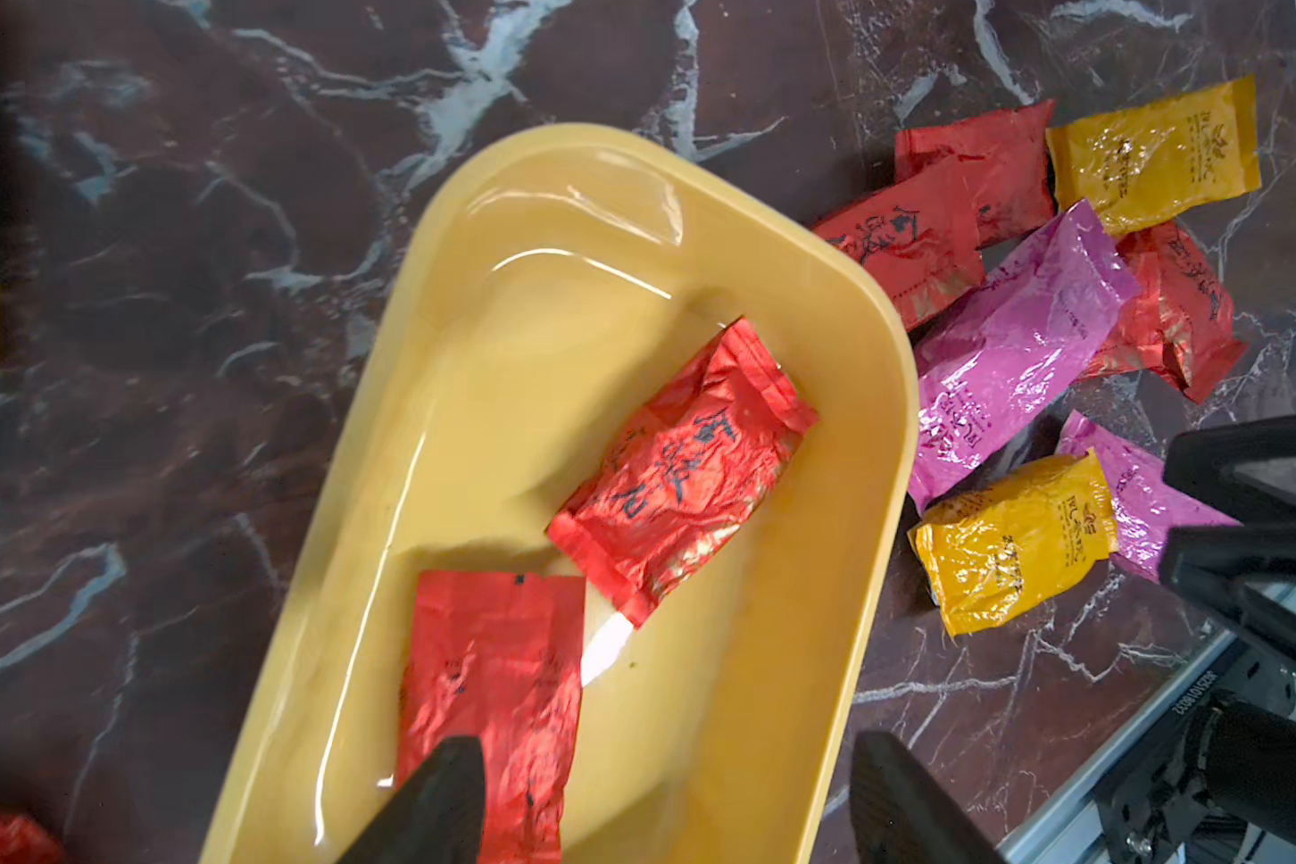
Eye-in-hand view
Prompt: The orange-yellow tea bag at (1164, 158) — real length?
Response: Approximately 0.110 meters.

